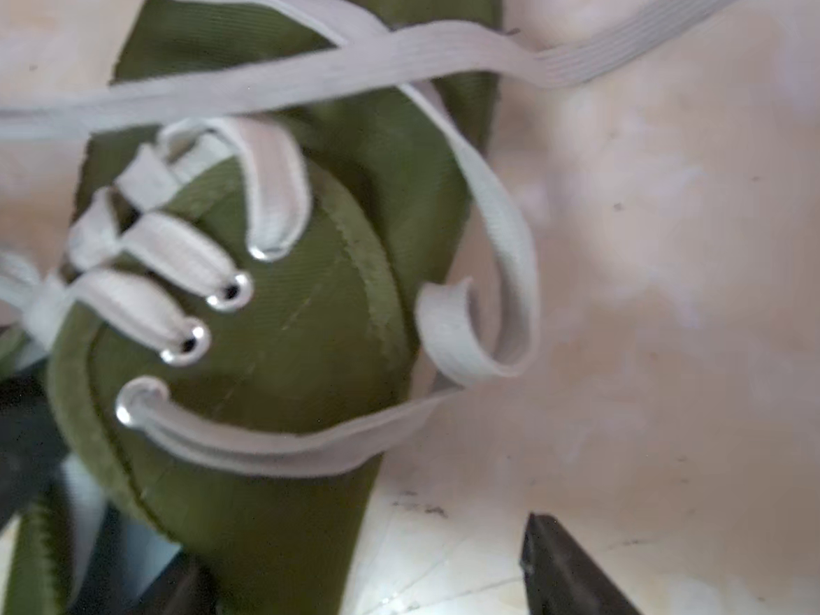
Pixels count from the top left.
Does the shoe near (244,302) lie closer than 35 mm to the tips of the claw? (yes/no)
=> no
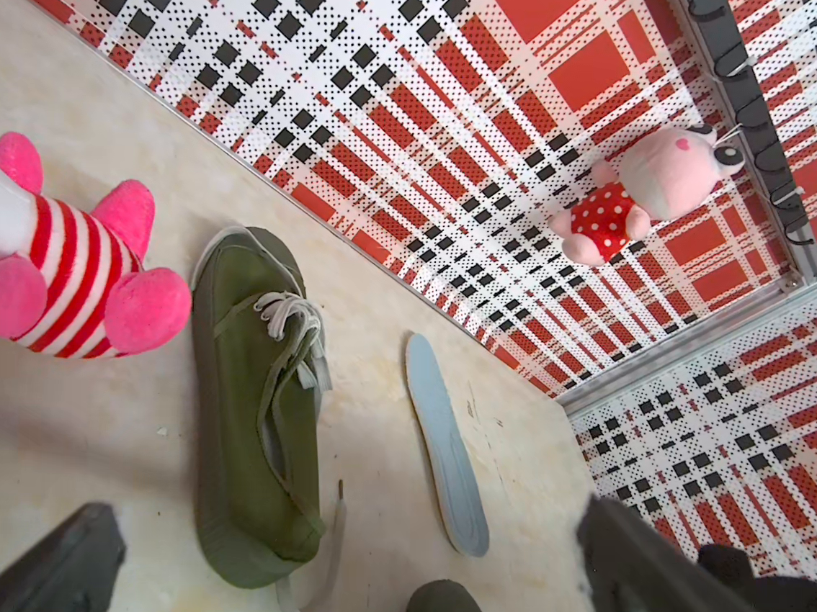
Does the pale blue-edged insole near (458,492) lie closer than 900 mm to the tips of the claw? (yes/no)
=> yes
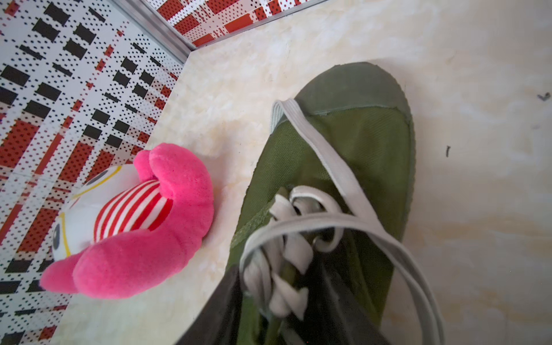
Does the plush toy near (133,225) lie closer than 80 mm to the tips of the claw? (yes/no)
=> no
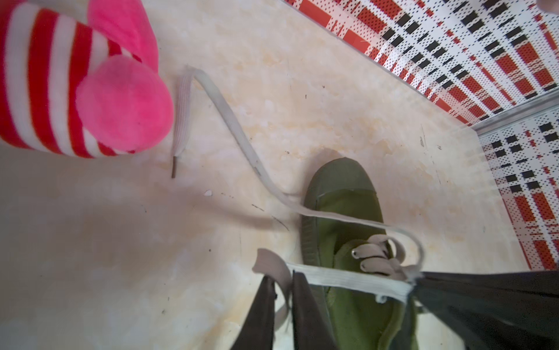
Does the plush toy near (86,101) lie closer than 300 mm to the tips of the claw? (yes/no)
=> yes
